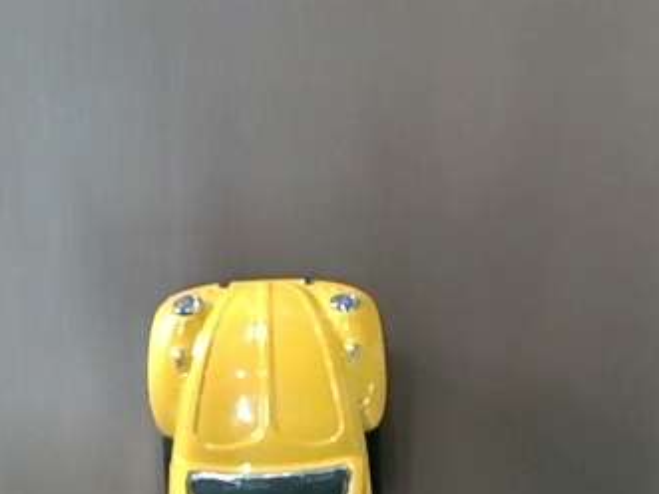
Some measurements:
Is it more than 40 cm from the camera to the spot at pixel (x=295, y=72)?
No.
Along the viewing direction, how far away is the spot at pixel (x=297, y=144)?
16.9 cm.
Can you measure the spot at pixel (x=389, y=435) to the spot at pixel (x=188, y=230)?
6.3 cm.
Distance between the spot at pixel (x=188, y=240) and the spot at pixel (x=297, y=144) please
3.1 cm.
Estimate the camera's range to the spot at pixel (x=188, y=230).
16.5 cm.
